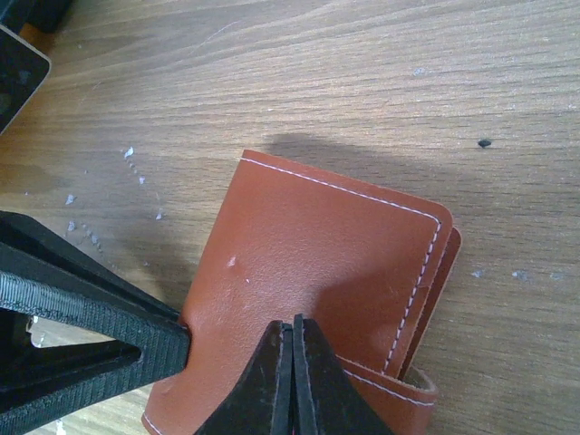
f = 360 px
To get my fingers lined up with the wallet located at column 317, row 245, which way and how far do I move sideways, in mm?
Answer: right by 7 millimeters
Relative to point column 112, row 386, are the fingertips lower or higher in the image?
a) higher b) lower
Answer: a) higher
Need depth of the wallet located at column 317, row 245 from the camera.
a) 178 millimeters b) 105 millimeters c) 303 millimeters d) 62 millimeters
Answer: b) 105 millimeters
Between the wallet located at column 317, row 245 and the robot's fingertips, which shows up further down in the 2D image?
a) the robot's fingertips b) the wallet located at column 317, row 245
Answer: a) the robot's fingertips
